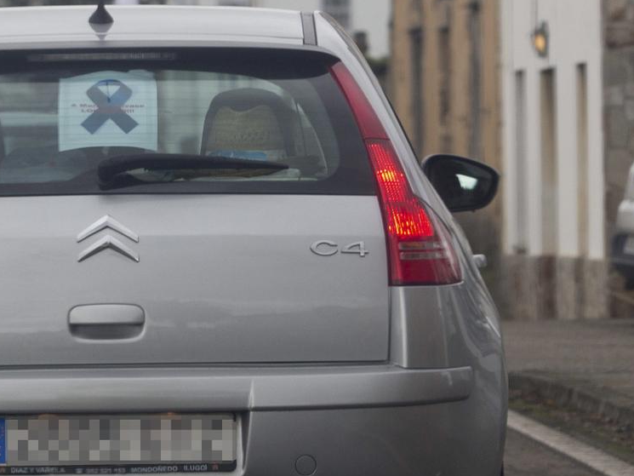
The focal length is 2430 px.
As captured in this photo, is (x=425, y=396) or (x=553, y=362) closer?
(x=425, y=396)

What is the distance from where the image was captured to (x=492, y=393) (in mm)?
5640

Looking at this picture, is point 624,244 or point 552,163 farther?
point 552,163

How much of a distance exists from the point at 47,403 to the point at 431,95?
2951 centimetres

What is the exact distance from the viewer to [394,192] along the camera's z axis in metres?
5.52

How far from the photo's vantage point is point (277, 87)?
18.7ft

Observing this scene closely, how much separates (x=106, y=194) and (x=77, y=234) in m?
0.14

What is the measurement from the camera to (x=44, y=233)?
5366 millimetres

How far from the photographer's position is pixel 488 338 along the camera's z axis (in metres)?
5.71

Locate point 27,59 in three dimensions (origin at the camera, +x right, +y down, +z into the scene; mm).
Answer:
(-681, -420, 5695)

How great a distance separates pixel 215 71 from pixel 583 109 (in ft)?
63.4

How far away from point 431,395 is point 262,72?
0.88m

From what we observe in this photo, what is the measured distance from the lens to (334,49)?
19.0 feet

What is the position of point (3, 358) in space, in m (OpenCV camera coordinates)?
(-0.68, 0.26, 5.32)

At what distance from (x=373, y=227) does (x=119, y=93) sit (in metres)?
0.70

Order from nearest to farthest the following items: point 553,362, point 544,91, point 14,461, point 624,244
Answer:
point 14,461 < point 553,362 < point 624,244 < point 544,91

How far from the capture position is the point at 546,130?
26997 mm

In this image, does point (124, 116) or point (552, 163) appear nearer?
point (124, 116)

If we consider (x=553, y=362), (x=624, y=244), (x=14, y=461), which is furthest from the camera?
(x=624, y=244)

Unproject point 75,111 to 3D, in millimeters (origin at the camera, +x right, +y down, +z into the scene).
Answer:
(-562, -294, 5629)

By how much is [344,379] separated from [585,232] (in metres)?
19.5

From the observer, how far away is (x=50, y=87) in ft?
18.6

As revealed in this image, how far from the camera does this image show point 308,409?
5.32 metres
